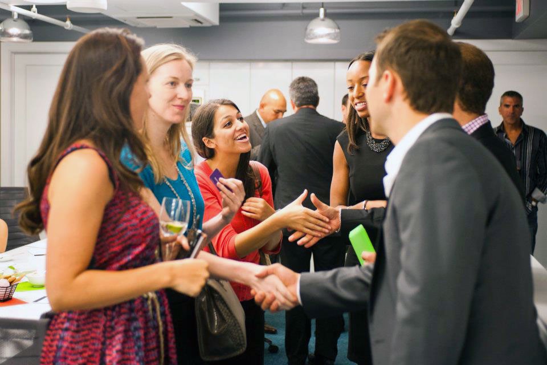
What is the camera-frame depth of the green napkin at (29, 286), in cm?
255.3
